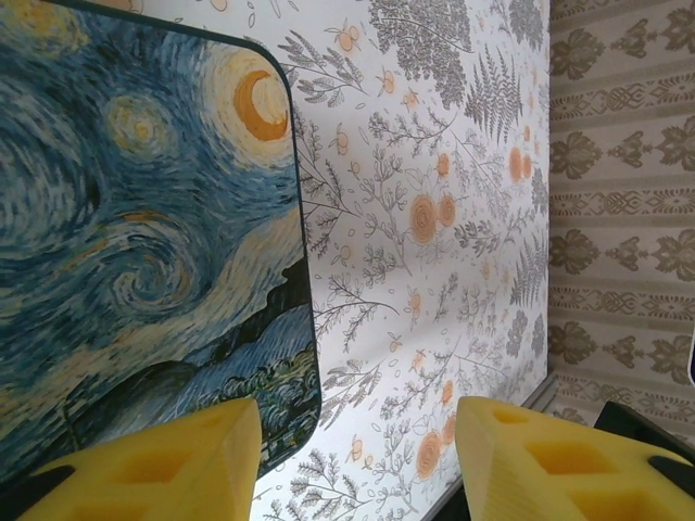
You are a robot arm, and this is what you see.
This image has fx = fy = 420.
The segment joining the surface at (279, 504) and the surface at (138, 384) has a length of 17.2 cm.
The surface at (163, 245) and the surface at (449, 42) are 33.8 cm apart.
From the viewpoint of this photo, the surface at (279, 504) is 23.4 cm away.
The camera sees the surface at (163, 245) at a depth of 10.2 cm.
